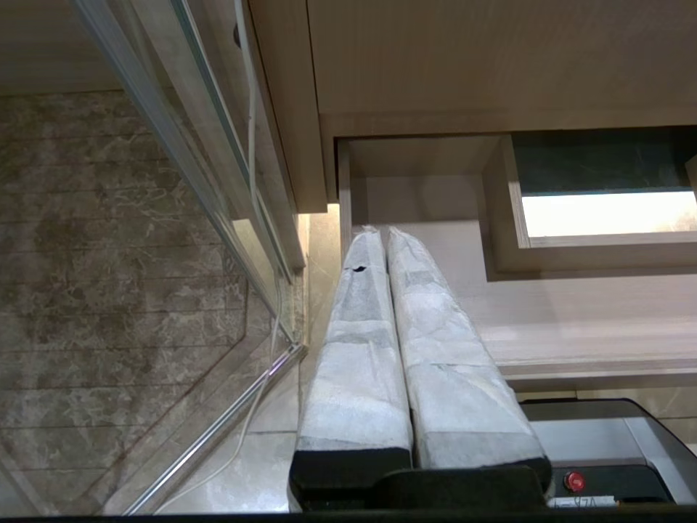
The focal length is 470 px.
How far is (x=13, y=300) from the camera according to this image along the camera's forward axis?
1.018 meters

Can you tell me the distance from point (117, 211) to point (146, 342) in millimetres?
335

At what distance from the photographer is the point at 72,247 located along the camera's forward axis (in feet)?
3.500

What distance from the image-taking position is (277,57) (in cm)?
54.8

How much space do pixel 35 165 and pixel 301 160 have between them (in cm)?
80.7

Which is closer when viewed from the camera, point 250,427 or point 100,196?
point 250,427

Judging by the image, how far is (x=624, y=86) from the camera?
0.629 metres

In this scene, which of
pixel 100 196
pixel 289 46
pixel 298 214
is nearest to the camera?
pixel 289 46

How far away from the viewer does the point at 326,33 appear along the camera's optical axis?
51.9cm

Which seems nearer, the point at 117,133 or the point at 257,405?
the point at 257,405

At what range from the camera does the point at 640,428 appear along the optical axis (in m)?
0.741

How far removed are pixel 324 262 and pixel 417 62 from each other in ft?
1.948

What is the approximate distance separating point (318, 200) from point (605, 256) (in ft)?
1.603

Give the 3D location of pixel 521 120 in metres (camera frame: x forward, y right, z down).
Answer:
(0.688, 0.247, -0.203)

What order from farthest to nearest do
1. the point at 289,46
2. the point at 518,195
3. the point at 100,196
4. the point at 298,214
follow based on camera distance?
the point at 100,196, the point at 298,214, the point at 518,195, the point at 289,46

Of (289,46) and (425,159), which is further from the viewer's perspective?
(425,159)

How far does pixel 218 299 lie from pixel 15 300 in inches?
17.62

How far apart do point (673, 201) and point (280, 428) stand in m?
0.882

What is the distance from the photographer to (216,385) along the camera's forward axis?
37.68 inches

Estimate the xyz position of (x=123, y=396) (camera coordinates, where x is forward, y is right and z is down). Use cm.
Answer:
(94.2, -46.3, 27.6)

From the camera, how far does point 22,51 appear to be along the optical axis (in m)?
1.102

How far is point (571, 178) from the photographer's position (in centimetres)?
92.8

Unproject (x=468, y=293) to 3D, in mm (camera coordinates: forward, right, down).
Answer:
(804, 201, 57)
